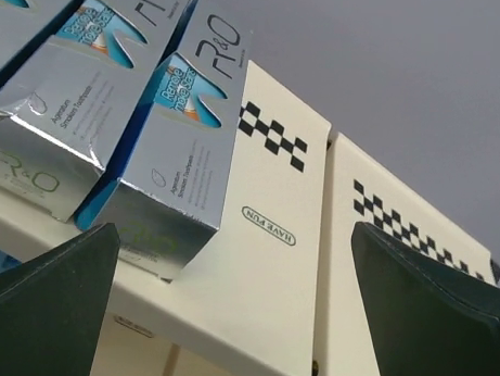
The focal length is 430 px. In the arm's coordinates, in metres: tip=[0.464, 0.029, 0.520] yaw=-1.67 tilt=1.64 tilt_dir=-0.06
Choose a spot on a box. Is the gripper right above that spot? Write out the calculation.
Box: at (46, 139)
Where the gripper would land: (149, 305)
Offset right in the picture ≈ -0.067 m
Offset up in the picture ≈ 0.025 m
Picture right, in the arm's axes = (cos(yaw), sin(yaw)) = (cos(-1.67), sin(-1.67)) = (-0.099, -0.995)
Picture up, in the arm's axes = (-sin(yaw), cos(yaw)) = (0.995, -0.099)
Move = offset right · picture right + offset up · picture up = -0.067 · (-0.099, -0.995) + 0.025 · (0.995, -0.099) = (0.032, 0.064) m
Goal = tip + move = (0.464, 0.029) + (0.032, 0.064) = (0.496, 0.093) m
Distance to move = √(0.032² + 0.064²) = 0.072 m
Lined up (within 0.02 m)? 0.072 ≥ 0.02, so no
